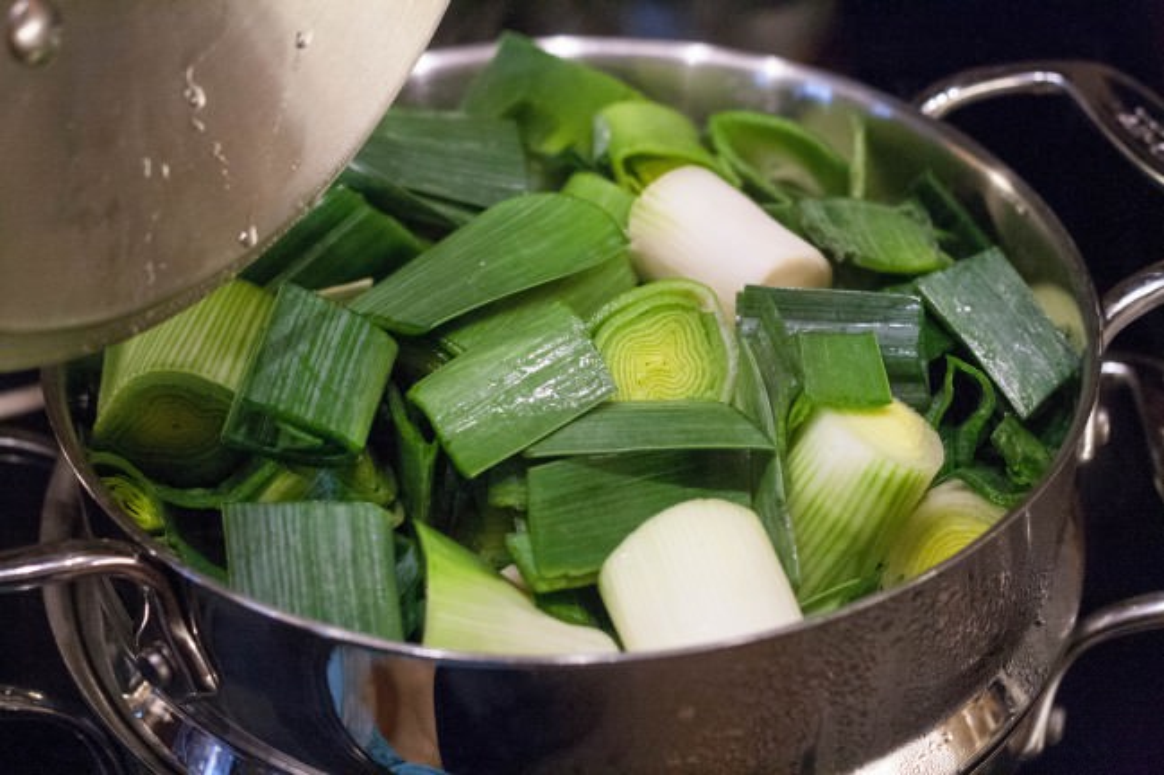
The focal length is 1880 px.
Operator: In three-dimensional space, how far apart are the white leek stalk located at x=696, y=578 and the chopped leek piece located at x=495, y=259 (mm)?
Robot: 99 mm.
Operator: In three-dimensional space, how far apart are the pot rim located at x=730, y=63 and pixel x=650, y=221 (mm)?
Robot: 82 mm.
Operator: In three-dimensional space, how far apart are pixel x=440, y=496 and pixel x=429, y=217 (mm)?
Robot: 86 mm.
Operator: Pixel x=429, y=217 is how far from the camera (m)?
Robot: 0.475 m.
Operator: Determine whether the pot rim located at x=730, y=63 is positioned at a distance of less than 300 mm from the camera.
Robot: No.
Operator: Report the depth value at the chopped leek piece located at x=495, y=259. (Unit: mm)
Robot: 440 mm.
